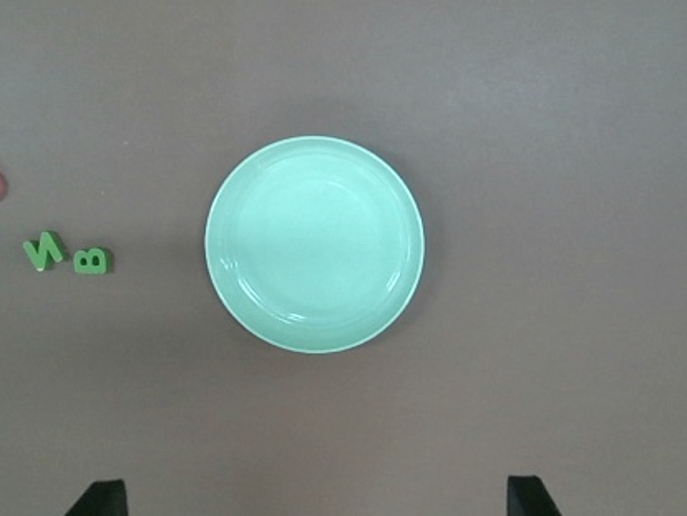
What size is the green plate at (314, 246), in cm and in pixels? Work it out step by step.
Real span ≈ 19.9 cm
Edges: (204, 245), (425, 245)
Span in pixels = 425 - 204 = 221 px
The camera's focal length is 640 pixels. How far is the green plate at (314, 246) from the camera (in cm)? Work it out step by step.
Depth = focal length × real span / span in pixels = 640 × 19.9 / 221 = 57.6 cm
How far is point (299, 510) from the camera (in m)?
0.649
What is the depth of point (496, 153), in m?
0.587
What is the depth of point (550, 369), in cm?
61.8
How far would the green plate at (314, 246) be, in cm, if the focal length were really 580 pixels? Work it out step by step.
Depth = focal length × real span / span in pixels = 580 × 19.9 / 221 = 52.2 cm
